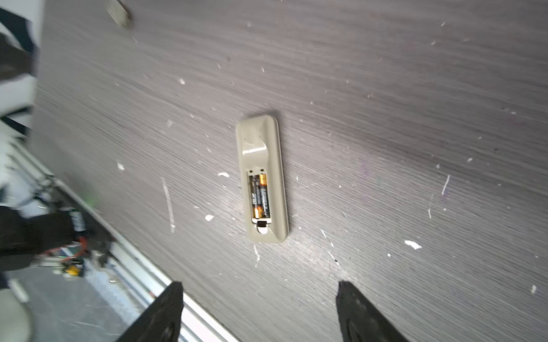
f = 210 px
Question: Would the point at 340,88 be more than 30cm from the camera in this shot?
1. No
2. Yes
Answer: 1. No

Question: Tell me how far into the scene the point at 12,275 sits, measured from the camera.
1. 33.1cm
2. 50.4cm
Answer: 2. 50.4cm

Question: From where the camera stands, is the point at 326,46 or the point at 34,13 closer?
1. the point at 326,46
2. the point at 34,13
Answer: 1. the point at 326,46

